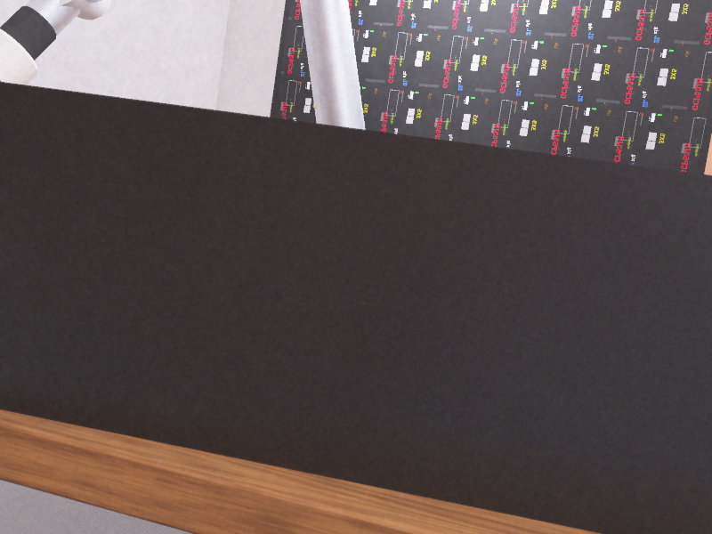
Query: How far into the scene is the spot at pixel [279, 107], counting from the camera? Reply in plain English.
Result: The spot at pixel [279, 107] appears at a camera distance of 1.107 metres.
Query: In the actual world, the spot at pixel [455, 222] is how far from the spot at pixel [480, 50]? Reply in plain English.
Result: The distance of the spot at pixel [455, 222] from the spot at pixel [480, 50] is about 0.708 metres.
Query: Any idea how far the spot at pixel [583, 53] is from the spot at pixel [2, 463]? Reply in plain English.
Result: The distance of the spot at pixel [583, 53] from the spot at pixel [2, 463] is about 0.824 metres.
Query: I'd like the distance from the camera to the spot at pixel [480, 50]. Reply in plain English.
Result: Measured from the camera, the spot at pixel [480, 50] is 1.002 metres away.
